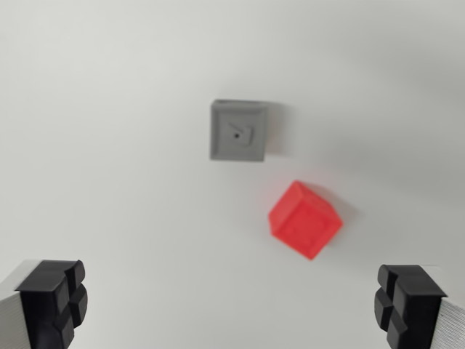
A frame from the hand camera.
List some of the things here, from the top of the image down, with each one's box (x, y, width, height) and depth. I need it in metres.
gray cube: [211, 100, 56, 61]; 0.357 m
red cube: [269, 181, 74, 79]; 0.382 m

